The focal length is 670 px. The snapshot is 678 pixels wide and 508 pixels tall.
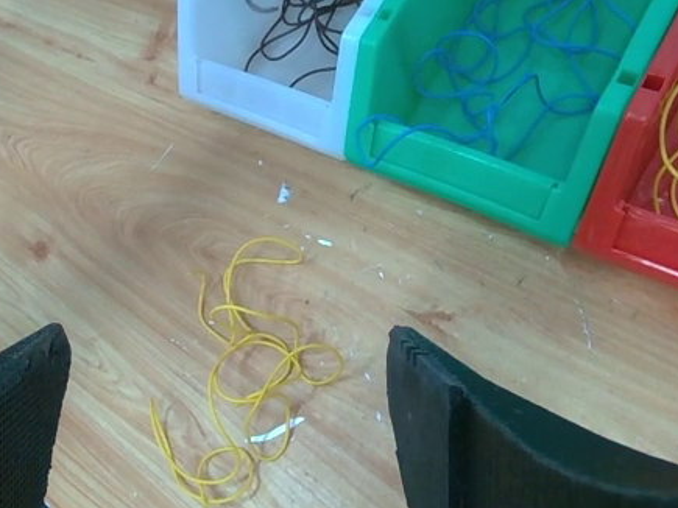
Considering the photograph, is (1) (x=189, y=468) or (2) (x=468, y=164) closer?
(2) (x=468, y=164)

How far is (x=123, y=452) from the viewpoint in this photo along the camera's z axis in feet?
1.193

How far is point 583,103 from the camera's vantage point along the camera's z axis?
0.368 meters

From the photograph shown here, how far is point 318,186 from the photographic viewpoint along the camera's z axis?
39.4 centimetres

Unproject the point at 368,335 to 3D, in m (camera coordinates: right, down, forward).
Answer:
(0.014, 0.043, 0.354)

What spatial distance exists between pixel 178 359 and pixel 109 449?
0.210ft

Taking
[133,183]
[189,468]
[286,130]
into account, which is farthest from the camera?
[133,183]

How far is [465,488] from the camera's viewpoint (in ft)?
0.320

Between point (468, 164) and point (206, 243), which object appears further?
point (206, 243)

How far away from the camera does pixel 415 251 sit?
0.365 metres

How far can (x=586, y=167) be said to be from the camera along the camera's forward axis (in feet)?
0.972

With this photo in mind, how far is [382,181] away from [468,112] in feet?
0.196

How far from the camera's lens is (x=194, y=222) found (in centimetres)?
40.7

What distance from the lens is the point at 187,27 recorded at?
0.381 metres

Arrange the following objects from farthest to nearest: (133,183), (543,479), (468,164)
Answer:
(133,183) → (468,164) → (543,479)

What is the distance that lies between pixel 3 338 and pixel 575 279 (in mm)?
342

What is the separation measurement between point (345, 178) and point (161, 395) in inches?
6.41

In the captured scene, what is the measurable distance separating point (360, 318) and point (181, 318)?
0.107 meters

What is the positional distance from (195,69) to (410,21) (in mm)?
132

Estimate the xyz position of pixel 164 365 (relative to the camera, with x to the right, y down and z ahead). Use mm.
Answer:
(-101, 64, 377)

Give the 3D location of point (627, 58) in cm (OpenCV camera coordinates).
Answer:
(11.6, -8.0, 28.8)

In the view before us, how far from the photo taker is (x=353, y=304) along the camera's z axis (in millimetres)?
362

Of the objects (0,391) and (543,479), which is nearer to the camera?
(543,479)
